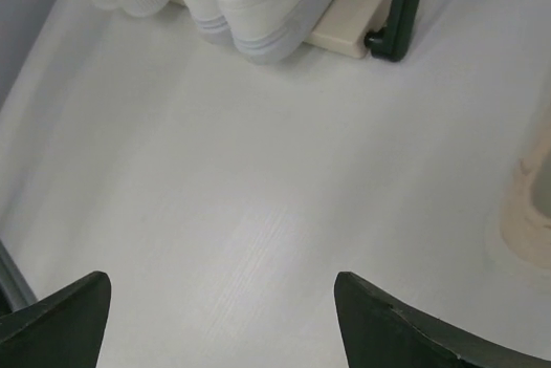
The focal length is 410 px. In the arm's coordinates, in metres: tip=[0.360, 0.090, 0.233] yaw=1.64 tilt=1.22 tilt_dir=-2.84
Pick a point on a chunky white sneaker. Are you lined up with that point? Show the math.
Chunky white sneaker: pixel (208, 13)
Going straight down, the gripper lands at: (365, 316)
Error right in the image ≈ -0.105 m
Error up in the image ≈ 0.284 m
Image right, in the arm's axes = (cos(yaw), sin(yaw)) = (cos(1.64), sin(1.64)) = (-0.069, 0.998)
Image up, in the arm's axes = (-sin(yaw), cos(yaw)) = (-0.998, -0.069)
Move = error right * image right + error up * image up = -0.105 * (-0.069, 0.998) + 0.284 * (-0.998, -0.069) = (-0.276, -0.124) m
New position = tip + move = (0.360, 0.090) + (-0.276, -0.124) = (0.084, -0.034) m
Length of the move = sqrt((-0.276)^2 + (-0.124)^2) = 0.303 m
Lined up (within 0.02 m)? 0.303 >= 0.02, so no
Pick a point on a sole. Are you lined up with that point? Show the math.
Sole: pixel (277, 46)
Going straight down, the gripper lands at: (365, 316)
Error right in the image ≈ -0.045 m
Error up in the image ≈ 0.236 m
Image right, in the arm's axes = (cos(yaw), sin(yaw)) = (cos(1.64), sin(1.64)) = (-0.069, 0.998)
Image up, in the arm's axes = (-sin(yaw), cos(yaw)) = (-0.998, -0.069)
Move = error right * image right + error up * image up = -0.045 * (-0.069, 0.998) + 0.236 * (-0.998, -0.069) = (-0.232, -0.061) m
New position = tip + move = (0.360, 0.090) + (-0.232, -0.061) = (0.128, 0.029) m
Length of the move = sqrt((-0.232)^2 + (-0.061)^2) = 0.240 m
Lined up (within 0.02 m)? 0.240 >= 0.02, so no
